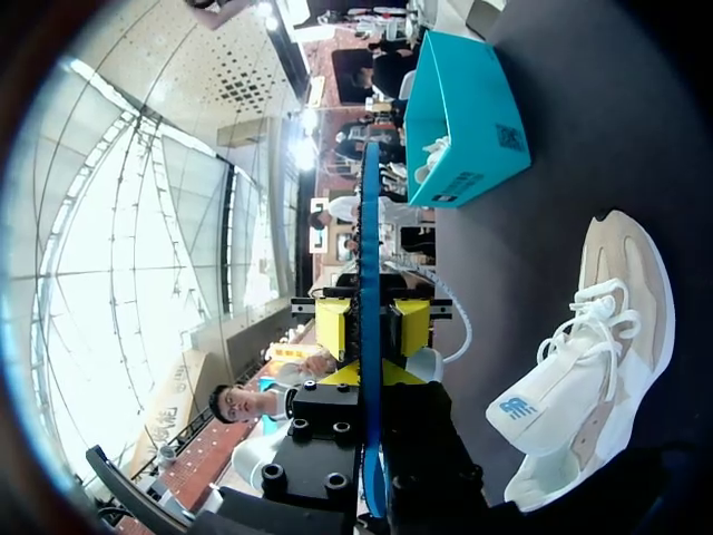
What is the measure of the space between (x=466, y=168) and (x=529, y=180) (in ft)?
0.354

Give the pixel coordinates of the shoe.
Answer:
(592, 357)

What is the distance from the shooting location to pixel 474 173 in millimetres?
349

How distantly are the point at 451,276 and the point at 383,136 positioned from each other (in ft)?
15.969

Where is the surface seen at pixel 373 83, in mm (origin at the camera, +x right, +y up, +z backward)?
(8, 1548, -1434)

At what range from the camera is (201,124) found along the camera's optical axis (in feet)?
11.335

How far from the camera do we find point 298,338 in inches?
232.19

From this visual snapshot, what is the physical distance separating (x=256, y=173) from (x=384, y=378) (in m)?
6.452

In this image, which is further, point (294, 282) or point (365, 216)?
point (294, 282)

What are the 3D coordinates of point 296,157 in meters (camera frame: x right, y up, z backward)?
(-2.076, 3.193, -5.622)

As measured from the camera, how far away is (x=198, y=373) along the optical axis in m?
3.495

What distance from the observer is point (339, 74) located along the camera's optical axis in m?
3.996

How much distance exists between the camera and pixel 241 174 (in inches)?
196.84

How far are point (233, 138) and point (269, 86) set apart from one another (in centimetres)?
163.7

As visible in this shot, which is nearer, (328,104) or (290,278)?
(328,104)

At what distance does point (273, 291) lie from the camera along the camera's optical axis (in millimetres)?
6296

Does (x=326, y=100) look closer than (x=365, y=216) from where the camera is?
No

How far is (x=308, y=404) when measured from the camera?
6.8 cm
